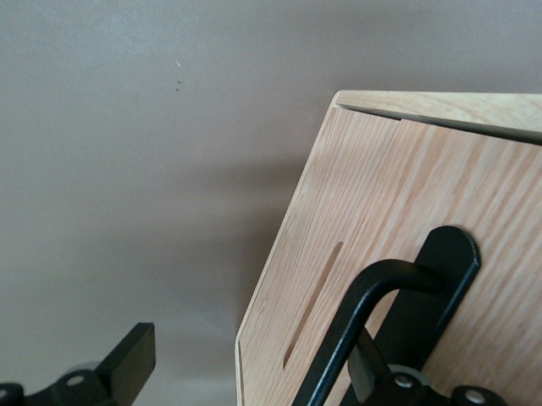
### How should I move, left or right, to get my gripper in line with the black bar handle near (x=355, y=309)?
right

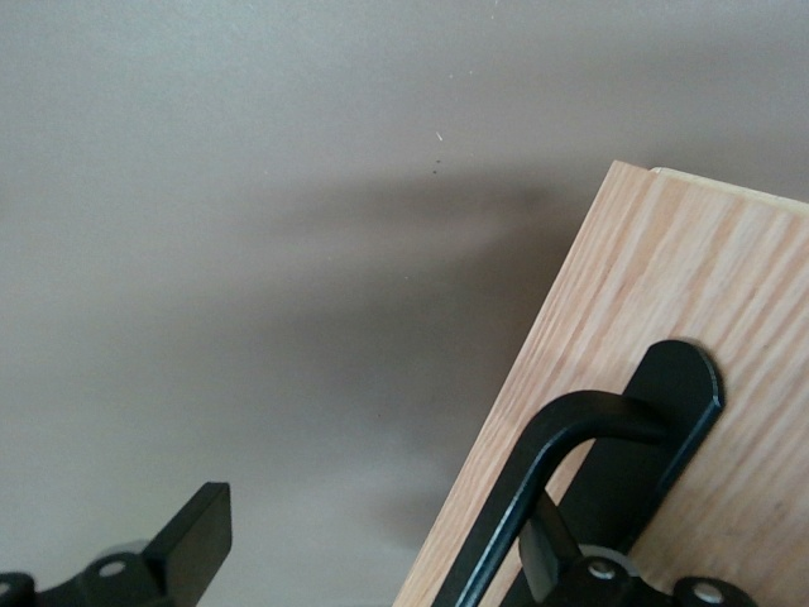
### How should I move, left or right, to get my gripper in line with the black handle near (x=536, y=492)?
right

